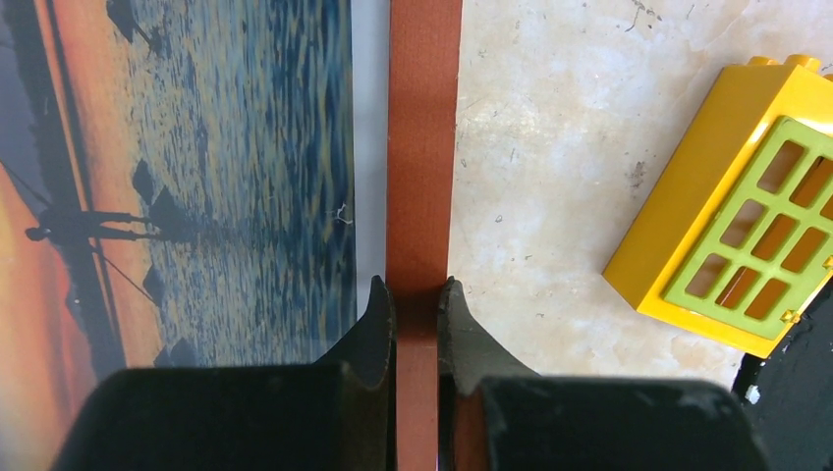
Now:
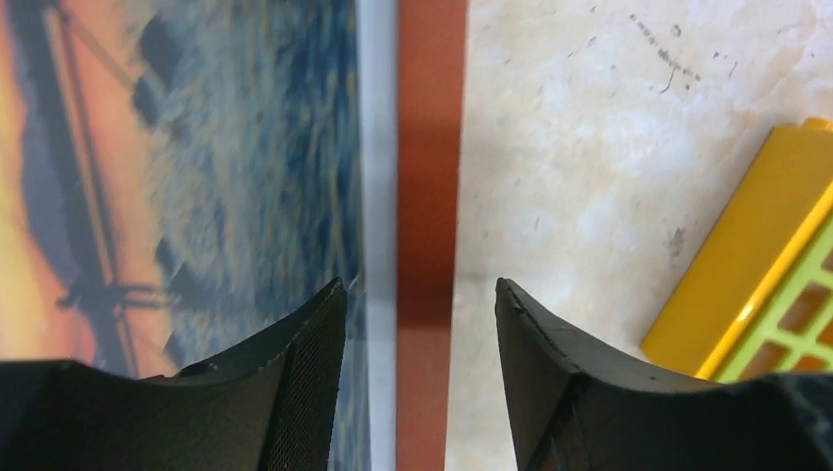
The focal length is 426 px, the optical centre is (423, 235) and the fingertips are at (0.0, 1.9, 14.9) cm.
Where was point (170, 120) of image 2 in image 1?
[150, 28]
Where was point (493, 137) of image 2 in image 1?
[473, 69]
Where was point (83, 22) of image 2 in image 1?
out of view
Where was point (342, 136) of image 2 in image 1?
[330, 51]
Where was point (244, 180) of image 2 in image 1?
[228, 94]
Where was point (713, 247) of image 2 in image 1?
[669, 178]
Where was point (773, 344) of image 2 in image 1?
[716, 257]
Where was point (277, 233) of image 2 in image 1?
[262, 155]
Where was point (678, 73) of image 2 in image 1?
[642, 12]
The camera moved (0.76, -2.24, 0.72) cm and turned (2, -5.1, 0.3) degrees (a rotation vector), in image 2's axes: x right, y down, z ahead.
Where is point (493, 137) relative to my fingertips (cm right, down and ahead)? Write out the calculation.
In image 1: (473, 69)
Lens distortion: small
With the camera's turn undone = (473, 69) rotated by (-2, 5.1, -0.3) degrees = (510, 83)
Shift in y = 83 - 137 = -54 px
Pixels from centre = 83 - 235 = -152 px
Depth = (focal length × move down - pixels from centre × move ahead) / shift = (426 × (-2.24) - (-152) × 0.72) / (-54) = (-954.24 - (-109.44)) / (-54) = -844.8 / (-54) = 15.6 cm
Right of the camera = (x - centre x) × depth / focal length = (493 - 423) × 15.6 / 426 = 2.6 cm
Down from the camera = (y - centre y) × depth / focal length = (137 - 235) × 15.6 / 426 = -3.6 cm
Offset = (right, down, depth) - fingertips = (2.6, -3.6, 15.6) - (0.0, 1.9, 14.9) = (2.6, -5.5, 0.7) cm
Would the fingertips close on that exact spot? no
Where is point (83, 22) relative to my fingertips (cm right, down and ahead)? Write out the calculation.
In image 1: out of view, so can't triangulate
Depth by eye ≈ 13.5 cm
Right of the camera ≈ -10.9 cm
Down from the camera ≈ -6.9 cm
Offset = (right, down, depth) - fingertips = (-10.9, -6.9, 13.5) - (0.0, 1.9, 14.9) = (-10.9, -8.8, -1.4) cm
Would the fingertips close on that exact spot? no
